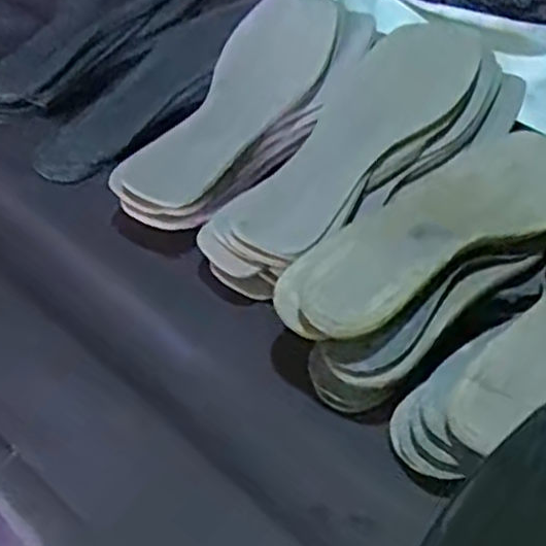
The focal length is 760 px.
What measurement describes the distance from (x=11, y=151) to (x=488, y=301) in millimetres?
405

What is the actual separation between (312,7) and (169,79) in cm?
14.7

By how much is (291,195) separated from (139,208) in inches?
4.26

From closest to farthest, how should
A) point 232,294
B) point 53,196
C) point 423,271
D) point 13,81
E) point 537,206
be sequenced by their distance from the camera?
point 423,271, point 537,206, point 232,294, point 53,196, point 13,81

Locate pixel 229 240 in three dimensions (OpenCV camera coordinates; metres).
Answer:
(-0.028, -0.021, 0.497)

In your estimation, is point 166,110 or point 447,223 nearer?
point 447,223

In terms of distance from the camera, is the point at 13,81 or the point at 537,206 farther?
the point at 13,81

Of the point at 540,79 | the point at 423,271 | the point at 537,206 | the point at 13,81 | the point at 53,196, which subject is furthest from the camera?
the point at 540,79

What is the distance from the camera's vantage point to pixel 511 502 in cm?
30.4

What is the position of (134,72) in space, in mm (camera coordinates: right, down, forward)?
(-124, -180, 693)

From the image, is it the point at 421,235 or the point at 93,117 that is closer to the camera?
the point at 421,235

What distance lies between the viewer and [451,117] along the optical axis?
0.547 metres

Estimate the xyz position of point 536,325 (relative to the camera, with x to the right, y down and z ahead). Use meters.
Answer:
(0.152, 0.030, 0.431)

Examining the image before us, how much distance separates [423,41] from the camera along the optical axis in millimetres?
598

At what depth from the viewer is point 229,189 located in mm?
543

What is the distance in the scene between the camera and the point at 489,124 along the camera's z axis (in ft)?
1.888

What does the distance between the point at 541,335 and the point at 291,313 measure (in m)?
0.143

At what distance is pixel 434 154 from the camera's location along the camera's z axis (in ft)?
1.798

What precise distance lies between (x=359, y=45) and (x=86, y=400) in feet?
1.136

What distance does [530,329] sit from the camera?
1.408ft

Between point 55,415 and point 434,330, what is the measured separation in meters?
0.248

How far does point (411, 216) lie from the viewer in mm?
473

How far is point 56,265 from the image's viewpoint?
0.581 metres
